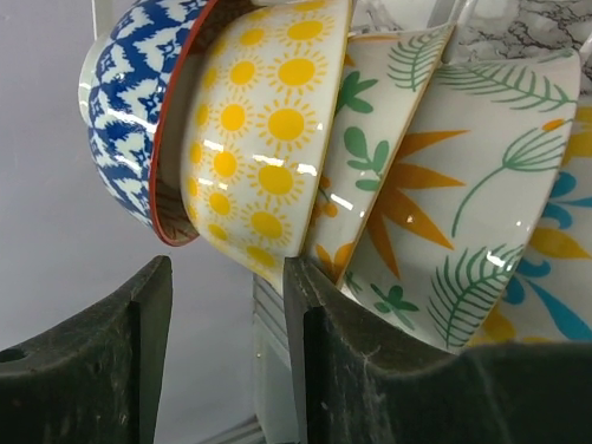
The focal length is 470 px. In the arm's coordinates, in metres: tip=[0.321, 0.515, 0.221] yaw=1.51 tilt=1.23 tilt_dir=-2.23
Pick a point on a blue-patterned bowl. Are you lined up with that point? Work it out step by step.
Blue-patterned bowl: at (141, 69)
Going straight down, the gripper lands at: (257, 259)
Error right in the picture ≈ -0.028 m
Error up in the picture ≈ 0.059 m
Picture right, in the arm's axes = (cos(yaw), sin(yaw)) = (cos(1.51), sin(1.51)) = (0.061, 0.998)
Picture up, in the arm's axes = (-sin(yaw), cos(yaw)) = (-0.998, 0.061)
Move = error right * picture right + error up * picture up = -0.028 * (0.061, 0.998) + 0.059 * (-0.998, 0.061) = (-0.061, -0.024) m
New position = tip + move = (0.321, 0.515) + (-0.061, -0.024) = (0.260, 0.491) m
Length of the move = sqrt((-0.061)^2 + (-0.024)^2) = 0.066 m
Lined up (within 0.02 m)? 0.066 >= 0.02, so no
